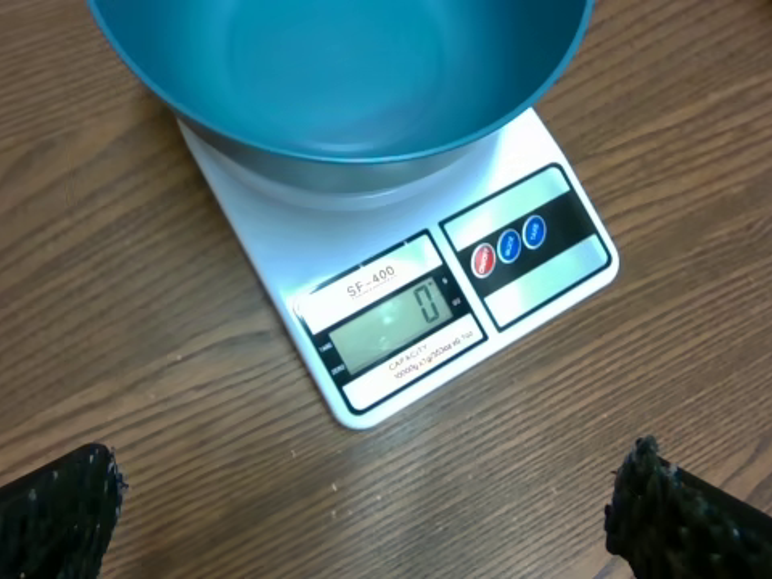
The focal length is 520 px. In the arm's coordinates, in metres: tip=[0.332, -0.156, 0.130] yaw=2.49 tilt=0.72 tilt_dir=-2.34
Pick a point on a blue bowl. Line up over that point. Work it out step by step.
Blue bowl: pixel (328, 81)
Spot straight below the gripper: (339, 449)
Offset right in the picture ≈ -0.010 m
Offset up in the picture ≈ 0.153 m
Picture right, in the arm's axes = (cos(yaw), sin(yaw)) = (cos(2.49), sin(2.49)) = (-0.795, 0.606)
Picture up, in the arm's axes = (-sin(yaw), cos(yaw)) = (-0.606, -0.795)
Move = offset right × picture right + offset up × picture up = -0.010 × (-0.795, 0.606) + 0.153 × (-0.606, -0.795) = (-0.085, -0.128) m
Target = tip + move = (0.332, -0.156) + (-0.085, -0.128) = (0.247, -0.284) m
Length of the move = √((-0.085)² + (-0.128)²) = 0.154 m
Lined up before moving (within 0.02 m)? 0.154 ≥ 0.02, so no
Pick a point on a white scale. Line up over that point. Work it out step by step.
White scale: pixel (417, 272)
Spot straight below the gripper: (339, 449)
Offset right in the picture ≈ 0.031 m
Offset up in the picture ≈ 0.075 m
Picture right, in the arm's axes = (cos(yaw), sin(yaw)) = (cos(2.49), sin(2.49)) = (-0.795, 0.606)
Picture up, in the arm's axes = (-sin(yaw), cos(yaw)) = (-0.606, -0.795)
Move = offset right × picture right + offset up × picture up = 0.031 × (-0.795, 0.606) + 0.075 × (-0.606, -0.795) = (-0.070, -0.041) m
Target = tip + move = (0.332, -0.156) + (-0.070, -0.041) = (0.262, -0.197) m
Length of the move = √((-0.070)² + (-0.041)²) = 0.081 m
Lined up before moving (within 0.02 m)? 0.081 ≥ 0.02, so no
